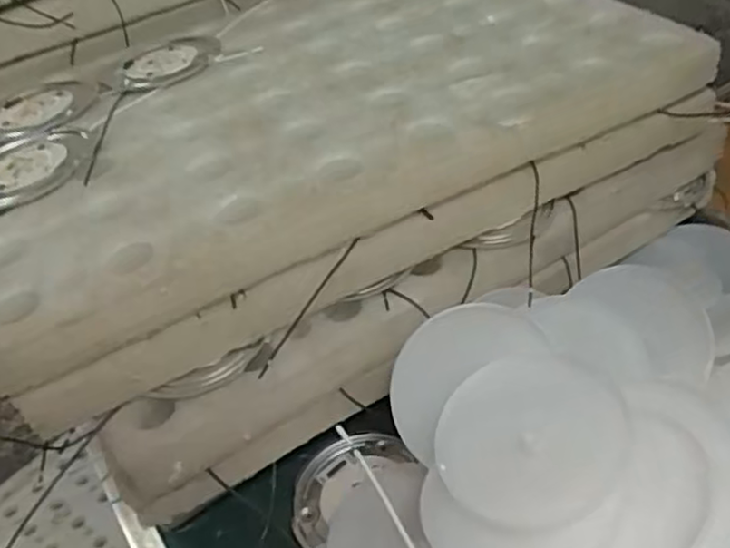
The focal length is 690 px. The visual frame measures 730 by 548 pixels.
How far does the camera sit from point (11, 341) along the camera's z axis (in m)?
0.381

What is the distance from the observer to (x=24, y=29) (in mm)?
642

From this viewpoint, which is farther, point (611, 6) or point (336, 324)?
point (611, 6)

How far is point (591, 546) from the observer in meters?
0.350

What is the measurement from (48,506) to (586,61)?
132.2cm

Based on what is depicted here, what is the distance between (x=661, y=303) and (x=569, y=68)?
18.5 cm

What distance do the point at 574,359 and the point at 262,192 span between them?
0.226 meters

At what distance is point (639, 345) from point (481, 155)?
161 millimetres

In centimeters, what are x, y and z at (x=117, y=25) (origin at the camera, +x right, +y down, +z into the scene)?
(-24.0, -24.1, 68.2)

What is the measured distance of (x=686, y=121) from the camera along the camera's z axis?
54.9 cm

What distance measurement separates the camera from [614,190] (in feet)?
1.805

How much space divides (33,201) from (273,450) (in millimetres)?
241

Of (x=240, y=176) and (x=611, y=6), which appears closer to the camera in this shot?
(x=240, y=176)

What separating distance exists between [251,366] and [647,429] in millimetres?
245

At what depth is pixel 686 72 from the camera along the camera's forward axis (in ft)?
1.702

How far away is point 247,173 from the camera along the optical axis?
18.24 inches

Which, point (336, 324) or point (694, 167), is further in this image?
point (694, 167)

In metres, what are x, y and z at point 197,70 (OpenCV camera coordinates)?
(-0.146, -0.178, 0.610)

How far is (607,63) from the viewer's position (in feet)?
1.683

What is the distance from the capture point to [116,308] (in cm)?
39.2

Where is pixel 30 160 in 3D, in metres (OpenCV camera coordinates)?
(-0.244, -0.083, 0.517)

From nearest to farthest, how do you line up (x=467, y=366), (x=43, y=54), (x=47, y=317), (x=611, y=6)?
(x=47, y=317) < (x=467, y=366) < (x=611, y=6) < (x=43, y=54)

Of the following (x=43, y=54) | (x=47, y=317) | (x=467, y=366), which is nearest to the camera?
(x=47, y=317)
